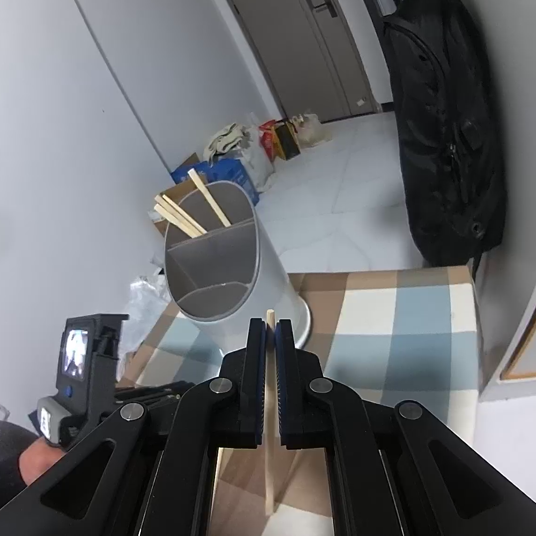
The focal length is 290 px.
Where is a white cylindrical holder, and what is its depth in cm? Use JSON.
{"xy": [210, 266], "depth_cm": 28.8}
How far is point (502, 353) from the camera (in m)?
0.33
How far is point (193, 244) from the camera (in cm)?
27.6
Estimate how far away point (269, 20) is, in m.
1.80
